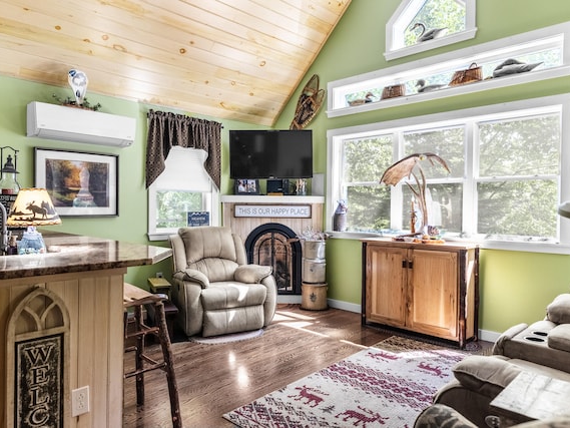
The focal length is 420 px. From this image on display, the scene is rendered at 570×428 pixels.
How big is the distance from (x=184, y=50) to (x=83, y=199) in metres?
1.88

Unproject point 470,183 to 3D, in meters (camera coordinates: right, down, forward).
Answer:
(1.86, -0.30, 4.30)

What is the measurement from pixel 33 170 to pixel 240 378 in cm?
275

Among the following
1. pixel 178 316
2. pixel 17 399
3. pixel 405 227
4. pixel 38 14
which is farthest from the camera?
pixel 405 227

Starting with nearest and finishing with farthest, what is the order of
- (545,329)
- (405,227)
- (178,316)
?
1. (545,329)
2. (178,316)
3. (405,227)

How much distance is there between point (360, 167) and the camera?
526 centimetres

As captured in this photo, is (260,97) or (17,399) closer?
(17,399)

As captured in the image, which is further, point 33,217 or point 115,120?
point 115,120

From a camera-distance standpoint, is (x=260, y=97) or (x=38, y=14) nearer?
(x=38, y=14)

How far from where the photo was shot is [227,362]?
136 inches

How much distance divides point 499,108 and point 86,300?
384 cm

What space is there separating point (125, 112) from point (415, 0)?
343 cm

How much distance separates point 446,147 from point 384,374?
2476 millimetres

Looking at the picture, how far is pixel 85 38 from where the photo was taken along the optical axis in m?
3.82

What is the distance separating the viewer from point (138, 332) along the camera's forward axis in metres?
2.66

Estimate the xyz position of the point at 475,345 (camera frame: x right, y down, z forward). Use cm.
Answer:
(176, 122, 397)

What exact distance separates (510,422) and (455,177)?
372 centimetres

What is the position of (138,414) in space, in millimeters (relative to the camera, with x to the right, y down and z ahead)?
(-904, 1237, 2576)

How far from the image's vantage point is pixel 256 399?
280cm

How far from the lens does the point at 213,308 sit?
4031 millimetres

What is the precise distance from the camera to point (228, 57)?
477 centimetres

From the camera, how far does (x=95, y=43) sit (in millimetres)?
3899

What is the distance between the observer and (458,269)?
383cm
